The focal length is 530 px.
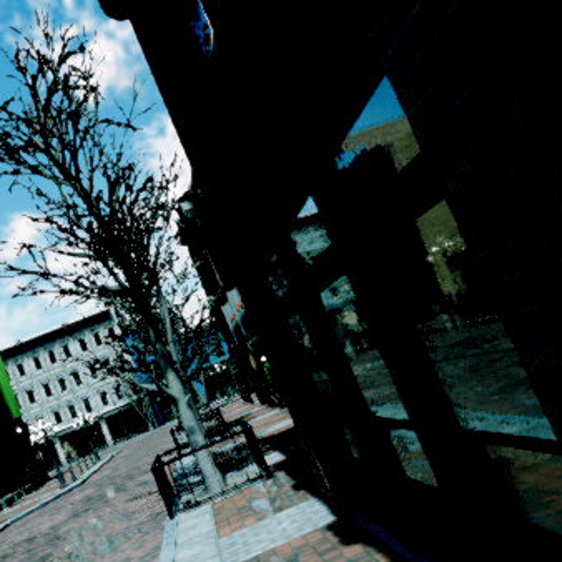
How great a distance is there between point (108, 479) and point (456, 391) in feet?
73.0

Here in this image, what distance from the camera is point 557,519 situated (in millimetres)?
2725

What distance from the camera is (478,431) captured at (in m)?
2.98

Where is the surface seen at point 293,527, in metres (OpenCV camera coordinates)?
(0.13, 3.10, 6.42)

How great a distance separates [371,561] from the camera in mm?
4815

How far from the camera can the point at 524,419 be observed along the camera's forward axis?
257 cm

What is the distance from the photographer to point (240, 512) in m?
8.10

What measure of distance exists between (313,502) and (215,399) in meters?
49.0

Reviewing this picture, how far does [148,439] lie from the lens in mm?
39699

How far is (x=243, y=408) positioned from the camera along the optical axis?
30751 millimetres

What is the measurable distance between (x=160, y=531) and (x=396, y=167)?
29.0 ft

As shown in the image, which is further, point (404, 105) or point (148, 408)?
point (148, 408)

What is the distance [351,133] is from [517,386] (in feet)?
5.17

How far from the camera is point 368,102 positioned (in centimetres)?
284

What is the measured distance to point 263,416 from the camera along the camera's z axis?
70.3 feet

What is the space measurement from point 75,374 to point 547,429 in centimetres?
5534

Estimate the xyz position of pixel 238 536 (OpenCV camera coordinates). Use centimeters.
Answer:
(-59, 348, 687)

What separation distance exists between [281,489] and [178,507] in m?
2.67

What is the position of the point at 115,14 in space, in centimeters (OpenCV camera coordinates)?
(-230, -357, 736)
